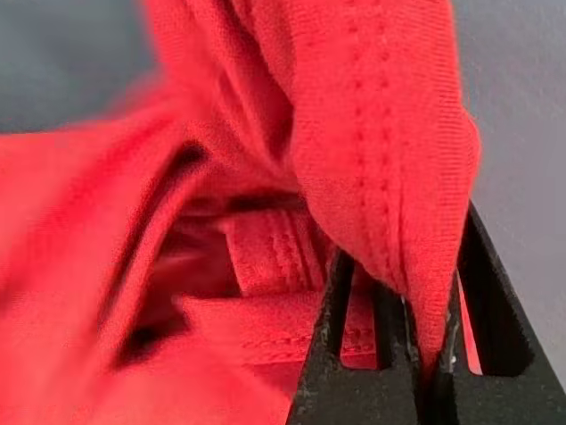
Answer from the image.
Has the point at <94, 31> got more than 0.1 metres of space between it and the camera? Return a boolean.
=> True
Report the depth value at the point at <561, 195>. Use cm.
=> 23.8 centimetres.
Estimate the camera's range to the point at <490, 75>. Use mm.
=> 230 millimetres.
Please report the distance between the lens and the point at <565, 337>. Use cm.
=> 25.0 centimetres.
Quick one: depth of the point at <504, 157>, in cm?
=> 23.5 centimetres.
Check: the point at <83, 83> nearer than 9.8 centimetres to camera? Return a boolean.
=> False
